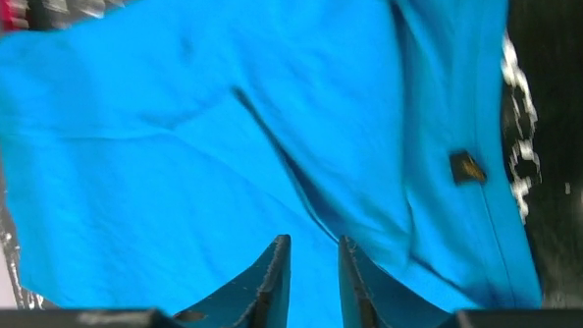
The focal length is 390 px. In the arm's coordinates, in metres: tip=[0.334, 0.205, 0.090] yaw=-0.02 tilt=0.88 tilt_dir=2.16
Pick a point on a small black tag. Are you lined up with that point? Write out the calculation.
Small black tag: pixel (465, 169)
Going straight down, the gripper lands at: (394, 208)
Error right in the picture ≈ 0.036 m
Error up in the picture ≈ 0.024 m
Picture right, in the arm's axes = (cos(yaw), sin(yaw)) = (cos(-0.02), sin(-0.02)) = (1.000, -0.020)
Picture up, in the arm's axes = (-sin(yaw), cos(yaw)) = (0.020, 1.000)
Move = error right · picture right + error up · picture up = 0.036 · (1.000, -0.020) + 0.024 · (0.020, 1.000) = (0.036, 0.023) m
Target = tip + move = (0.334, 0.205) + (0.036, 0.023) = (0.370, 0.228) m
Length of the move = √(0.036² + 0.023²) = 0.043 m
Lined up (within 0.02 m)? 0.043 ≥ 0.02, so no
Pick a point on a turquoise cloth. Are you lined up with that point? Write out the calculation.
Turquoise cloth: pixel (292, 95)
Going straight down, the gripper lands at: (394, 208)
Error right in the picture ≈ -0.063 m
Error up in the picture ≈ 0.063 m
Picture right, in the arm's axes = (cos(yaw), sin(yaw)) = (cos(-0.02), sin(-0.02)) = (1.000, -0.020)
Picture up, in the arm's axes = (-sin(yaw), cos(yaw)) = (0.020, 1.000)
Move = error right · picture right + error up · picture up = -0.063 · (1.000, -0.020) + 0.063 · (0.020, 1.000) = (-0.062, 0.064) m
Target = tip + move = (0.334, 0.205) + (-0.062, 0.064) = (0.272, 0.269) m
Length of the move = √((-0.062)² + 0.064²) = 0.089 m
Lined up (within 0.02 m)? 0.089 ≥ 0.02, so no
